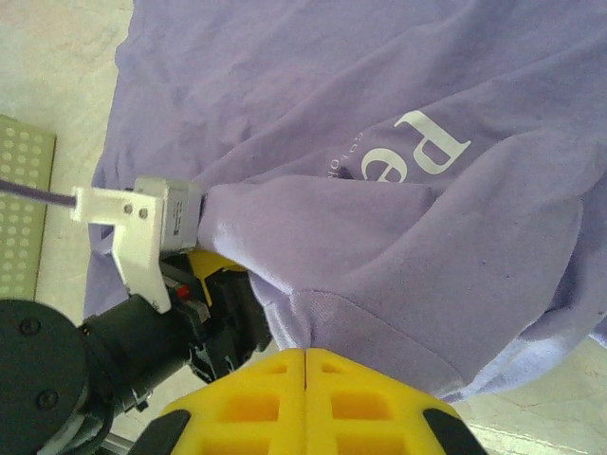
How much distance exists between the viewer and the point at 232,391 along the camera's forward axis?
0.231ft

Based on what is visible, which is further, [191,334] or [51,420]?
[191,334]

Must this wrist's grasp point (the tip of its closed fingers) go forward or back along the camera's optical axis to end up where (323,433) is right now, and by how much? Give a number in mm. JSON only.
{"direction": "back", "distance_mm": 36}

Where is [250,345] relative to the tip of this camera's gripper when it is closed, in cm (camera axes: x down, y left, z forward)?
(3.9, 3.2, 14.3)

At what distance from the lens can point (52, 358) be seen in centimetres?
13.6

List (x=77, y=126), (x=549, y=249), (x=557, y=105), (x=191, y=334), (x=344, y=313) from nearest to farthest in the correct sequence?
(x=344, y=313), (x=549, y=249), (x=191, y=334), (x=557, y=105), (x=77, y=126)

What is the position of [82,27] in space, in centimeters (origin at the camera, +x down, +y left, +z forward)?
(-26.4, 28.3, 48.4)

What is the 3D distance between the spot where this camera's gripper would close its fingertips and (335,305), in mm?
30

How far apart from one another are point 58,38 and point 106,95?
0.513 ft

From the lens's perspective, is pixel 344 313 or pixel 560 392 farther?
pixel 560 392

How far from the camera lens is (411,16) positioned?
0.276 metres

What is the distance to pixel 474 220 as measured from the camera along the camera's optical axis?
14.5cm

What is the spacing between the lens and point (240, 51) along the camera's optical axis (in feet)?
1.157

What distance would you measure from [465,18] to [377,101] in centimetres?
8.0

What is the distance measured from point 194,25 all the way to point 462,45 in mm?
270

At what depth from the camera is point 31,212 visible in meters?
0.475

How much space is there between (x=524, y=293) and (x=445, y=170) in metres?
0.122

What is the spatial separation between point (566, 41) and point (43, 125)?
1.952ft

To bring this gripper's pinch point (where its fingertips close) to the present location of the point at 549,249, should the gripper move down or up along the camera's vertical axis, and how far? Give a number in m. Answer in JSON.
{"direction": "up", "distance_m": 0.027}

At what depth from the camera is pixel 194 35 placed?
383 millimetres

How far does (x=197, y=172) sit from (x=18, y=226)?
0.917 ft

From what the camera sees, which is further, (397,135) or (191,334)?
(397,135)

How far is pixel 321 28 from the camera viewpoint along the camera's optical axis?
31.2 centimetres

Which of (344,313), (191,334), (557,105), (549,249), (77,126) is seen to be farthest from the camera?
(77,126)

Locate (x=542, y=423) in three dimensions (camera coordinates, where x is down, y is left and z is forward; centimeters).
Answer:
(11.6, -14.5, 22.0)

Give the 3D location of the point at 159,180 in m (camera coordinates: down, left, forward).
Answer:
(-0.026, 0.076, 0.202)

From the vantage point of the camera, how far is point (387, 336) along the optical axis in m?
0.123
